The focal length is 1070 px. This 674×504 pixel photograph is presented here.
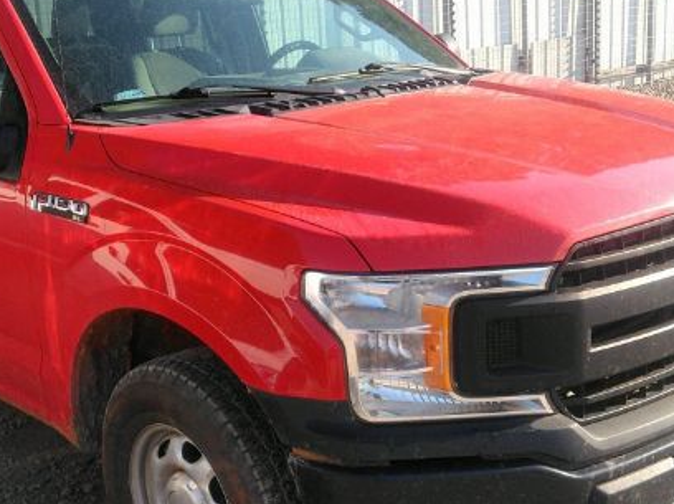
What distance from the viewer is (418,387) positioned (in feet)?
8.14

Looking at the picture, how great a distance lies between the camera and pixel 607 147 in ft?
9.71

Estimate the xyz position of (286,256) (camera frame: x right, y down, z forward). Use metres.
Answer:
(-0.12, 0.01, 2.53)

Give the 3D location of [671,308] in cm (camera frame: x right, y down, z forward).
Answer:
(84, 14, 277)

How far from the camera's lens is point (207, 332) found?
274 cm

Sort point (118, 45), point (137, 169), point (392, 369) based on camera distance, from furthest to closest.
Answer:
point (118, 45) > point (137, 169) > point (392, 369)

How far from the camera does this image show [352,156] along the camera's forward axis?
2801mm

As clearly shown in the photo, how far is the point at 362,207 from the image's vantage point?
102 inches

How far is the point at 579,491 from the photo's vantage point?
248cm

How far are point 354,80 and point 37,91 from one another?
1.10 meters

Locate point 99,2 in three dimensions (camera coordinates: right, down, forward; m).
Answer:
(-0.81, -0.85, 3.67)

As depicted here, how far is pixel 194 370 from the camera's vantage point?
283 centimetres

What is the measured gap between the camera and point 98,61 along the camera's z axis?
3.49 m

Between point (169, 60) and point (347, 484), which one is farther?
point (169, 60)

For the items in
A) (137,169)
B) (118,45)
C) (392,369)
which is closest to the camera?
(392,369)

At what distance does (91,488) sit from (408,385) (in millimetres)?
2010

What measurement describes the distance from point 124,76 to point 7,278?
77 centimetres

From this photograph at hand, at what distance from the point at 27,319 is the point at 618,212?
1916 millimetres

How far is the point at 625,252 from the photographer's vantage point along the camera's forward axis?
262cm

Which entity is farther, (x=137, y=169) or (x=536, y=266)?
(x=137, y=169)

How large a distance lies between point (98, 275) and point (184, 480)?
64 cm

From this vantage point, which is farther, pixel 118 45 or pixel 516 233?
pixel 118 45

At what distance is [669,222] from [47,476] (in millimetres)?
2617
